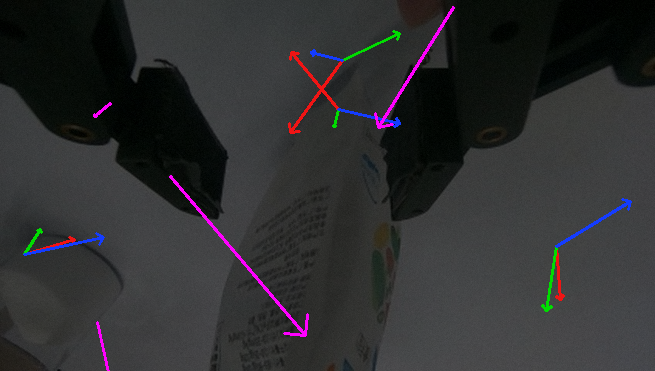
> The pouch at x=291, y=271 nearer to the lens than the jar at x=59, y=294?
yes
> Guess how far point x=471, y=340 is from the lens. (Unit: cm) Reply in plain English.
Its depth is about 23.8 cm.
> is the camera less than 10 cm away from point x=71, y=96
yes
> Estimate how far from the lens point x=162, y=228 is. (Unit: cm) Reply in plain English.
I'd estimate 23.0 cm.
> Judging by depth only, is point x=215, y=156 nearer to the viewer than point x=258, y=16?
yes
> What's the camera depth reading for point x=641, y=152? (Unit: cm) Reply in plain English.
Roughly 13.8 cm.
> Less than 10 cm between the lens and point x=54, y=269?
no
